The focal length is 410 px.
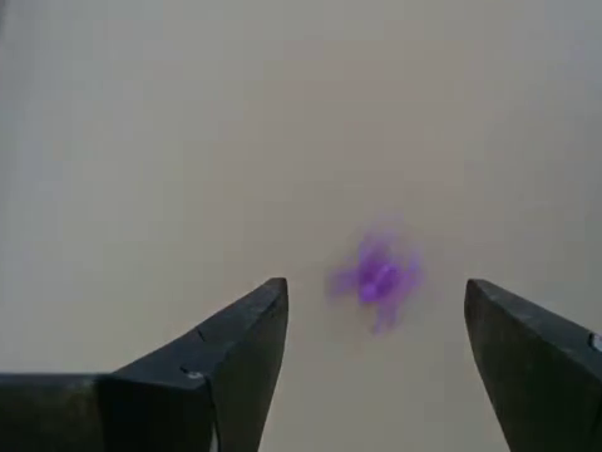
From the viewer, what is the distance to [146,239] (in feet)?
0.534

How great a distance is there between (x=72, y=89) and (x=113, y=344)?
4.11 inches

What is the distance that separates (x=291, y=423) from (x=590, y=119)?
0.152 meters

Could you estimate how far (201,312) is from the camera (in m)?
0.157

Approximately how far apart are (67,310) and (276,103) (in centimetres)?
11.7

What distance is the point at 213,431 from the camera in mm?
63

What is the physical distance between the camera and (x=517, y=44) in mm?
140

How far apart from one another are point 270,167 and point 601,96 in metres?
0.120

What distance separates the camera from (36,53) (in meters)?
0.175

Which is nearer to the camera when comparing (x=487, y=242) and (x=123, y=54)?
(x=487, y=242)

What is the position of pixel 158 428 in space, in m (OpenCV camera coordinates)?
(-0.017, 0.024, 0.048)

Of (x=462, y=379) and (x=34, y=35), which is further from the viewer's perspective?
(x=34, y=35)

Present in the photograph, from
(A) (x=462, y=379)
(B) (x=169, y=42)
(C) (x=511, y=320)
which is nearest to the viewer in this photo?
(C) (x=511, y=320)

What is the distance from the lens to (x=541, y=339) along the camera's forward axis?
67 millimetres

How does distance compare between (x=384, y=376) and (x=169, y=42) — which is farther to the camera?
(x=169, y=42)

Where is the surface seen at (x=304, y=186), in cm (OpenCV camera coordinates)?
(0.1, -1.5, 15.2)

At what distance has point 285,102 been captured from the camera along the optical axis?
0.155 metres

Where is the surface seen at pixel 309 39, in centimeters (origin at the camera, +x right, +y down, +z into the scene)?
(0.3, -7.0, 15.4)

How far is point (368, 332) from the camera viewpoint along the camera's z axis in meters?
0.145

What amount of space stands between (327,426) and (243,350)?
0.295ft

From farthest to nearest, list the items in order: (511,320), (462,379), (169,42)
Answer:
1. (169,42)
2. (462,379)
3. (511,320)

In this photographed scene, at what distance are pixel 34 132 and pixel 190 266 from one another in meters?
0.088

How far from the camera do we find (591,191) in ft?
0.437
